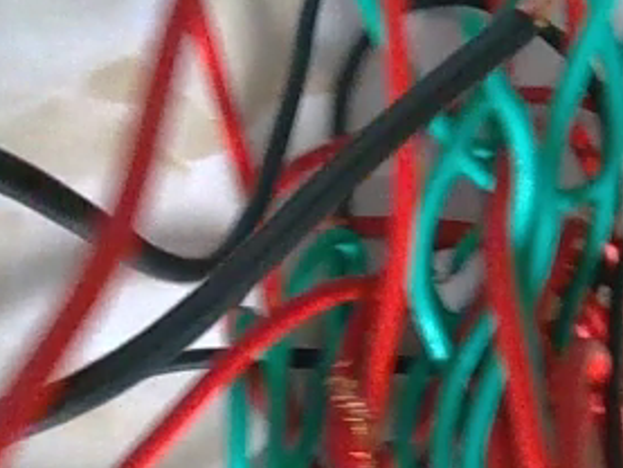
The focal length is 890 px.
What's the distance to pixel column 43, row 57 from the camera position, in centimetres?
approx. 14.0cm

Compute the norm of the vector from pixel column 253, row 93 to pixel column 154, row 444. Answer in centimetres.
approx. 6.0cm

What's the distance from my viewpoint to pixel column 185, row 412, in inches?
approx. 4.8in

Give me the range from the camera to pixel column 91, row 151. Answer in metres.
approx. 0.141m

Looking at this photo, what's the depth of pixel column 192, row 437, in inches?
approx. 5.5in

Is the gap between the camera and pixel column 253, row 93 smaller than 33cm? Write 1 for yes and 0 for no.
1

